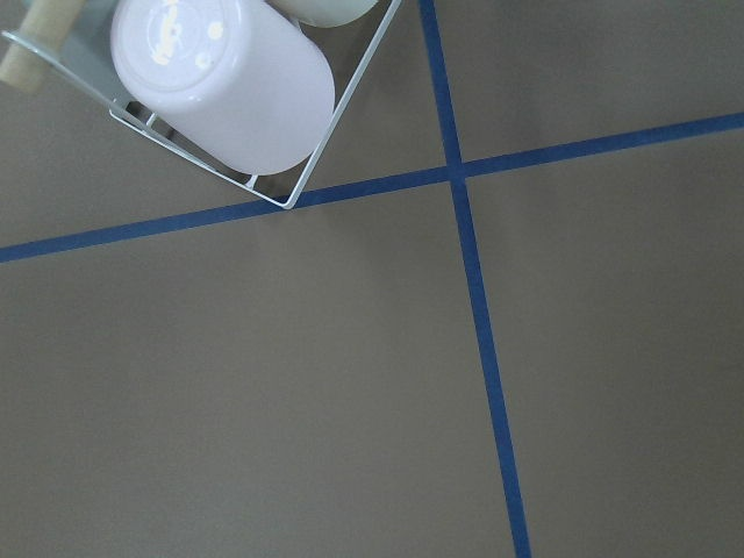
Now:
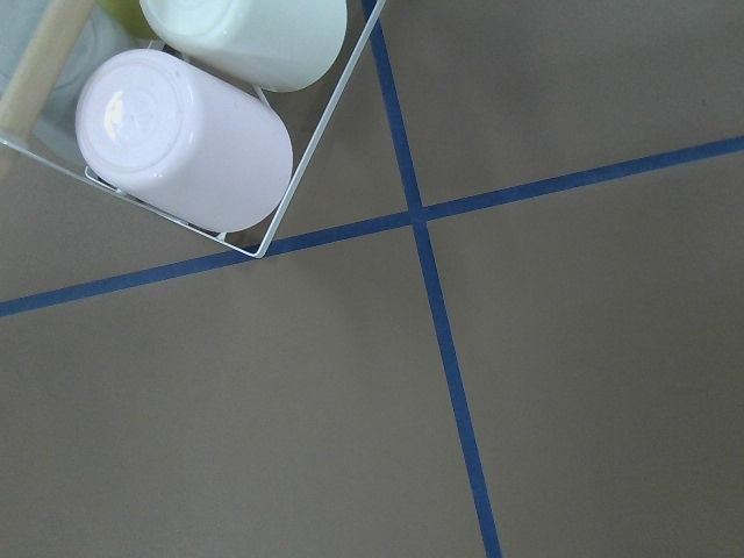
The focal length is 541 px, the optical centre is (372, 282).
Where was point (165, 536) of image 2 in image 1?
[181, 490]
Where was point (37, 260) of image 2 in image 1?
[57, 202]
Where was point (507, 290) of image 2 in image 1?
[546, 253]
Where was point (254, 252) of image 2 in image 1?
[283, 202]
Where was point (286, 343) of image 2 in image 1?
[313, 299]
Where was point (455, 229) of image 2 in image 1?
[495, 187]
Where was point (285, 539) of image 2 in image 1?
[304, 499]
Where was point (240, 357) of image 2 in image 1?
[264, 311]
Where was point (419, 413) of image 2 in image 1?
[447, 377]
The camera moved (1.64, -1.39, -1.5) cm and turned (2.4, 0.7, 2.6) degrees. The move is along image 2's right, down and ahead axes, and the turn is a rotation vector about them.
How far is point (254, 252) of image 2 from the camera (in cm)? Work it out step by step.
In image 1: (283, 202)
Lens distortion: small
Without the rotation = (283, 202) rotated by (-2.4, -0.7, -2.6) degrees = (274, 229)
Parallax in y = 229 - 252 = -23 px
Pixels from centre = 229 - 282 = -53 px
Depth = (focal length × move down - pixels from centre × move ahead) / parallax = (541 × (-1.39) - (-53) × (-1.5)) / (-23) = (-751.99 - 79.5) / (-23) = -831.49 / (-23) = 36.2 cm
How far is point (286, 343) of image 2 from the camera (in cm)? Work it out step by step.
In image 1: (313, 299)
Lens distortion: small
Without the rotation = (313, 299) rotated by (-2.4, -0.7, -2.6) degrees = (308, 325)
Parallax in x = 308 - 286 = 22 px
Pixels from centre = 308 - 372 = -64 px
Depth = (focal length × move right - pixels from centre × move ahead) / parallax = (541 × 1.64 - (-64) × (-1.5)) / 22 = (887.24 - 96) / 22 = 791.24 / 22 = 36.0 cm
